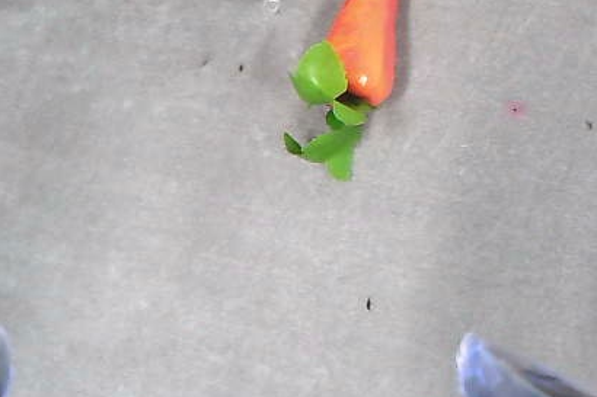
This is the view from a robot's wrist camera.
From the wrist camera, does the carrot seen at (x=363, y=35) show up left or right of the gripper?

Right, I think.

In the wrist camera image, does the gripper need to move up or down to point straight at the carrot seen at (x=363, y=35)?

Shift up.

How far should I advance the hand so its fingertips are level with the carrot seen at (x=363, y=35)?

Approximately 251mm.

